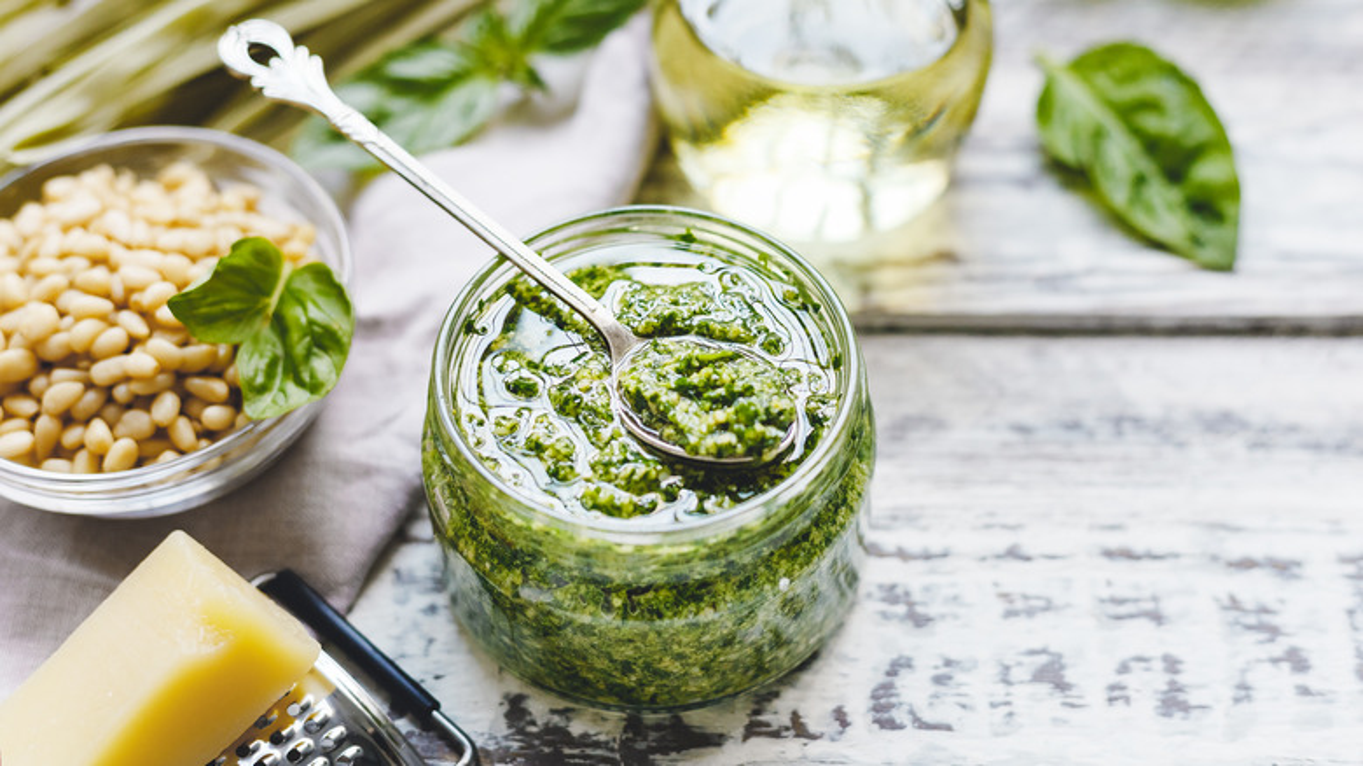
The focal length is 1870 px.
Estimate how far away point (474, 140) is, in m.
0.431
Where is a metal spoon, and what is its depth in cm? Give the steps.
Pixel: (360, 130)
Opposite edges: (229, 30), (769, 460)
Span in the image = √((769 − 229)² + (460 − 30)²) = 690 px
Real span ≈ 12.8 cm
Distance from the camera = focal length × real span ÷ span in the image = 1870 × 12.8 ÷ 690 = 34.7 cm
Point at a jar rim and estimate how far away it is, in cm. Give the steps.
Pixel: (635, 523)
Opposite edges: (432, 373), (855, 397)
Span in the image = √((855 − 432)² + (397 − 373)²) = 424 px
Real span ≈ 7.4 cm
Distance from the camera = focal length × real span ÷ span in the image = 1870 × 7.4 ÷ 424 = 32.6 cm
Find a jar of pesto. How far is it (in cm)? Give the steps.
Pixel: (633, 515)
Opposite edges: (629, 210), (654, 707)
Span in the image = √((654 − 629)² + (707 − 210)²) = 498 px
Real span ≈ 8.9 cm
Distance from the camera = focal length × real span ÷ span in the image = 1870 × 8.9 ÷ 498 = 33.4 cm
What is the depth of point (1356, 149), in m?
0.438
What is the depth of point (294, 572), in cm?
36.6
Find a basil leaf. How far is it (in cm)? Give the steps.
Pixel: (1147, 147)
Opposite edges: (1070, 62), (1234, 263)
Span in the image = √((1234 − 1070)² + (263 − 62)²) = 259 px
Real span ≈ 5.8 cm
Distance from the camera = focal length × real span ÷ span in the image = 1870 × 5.8 ÷ 259 = 41.9 cm
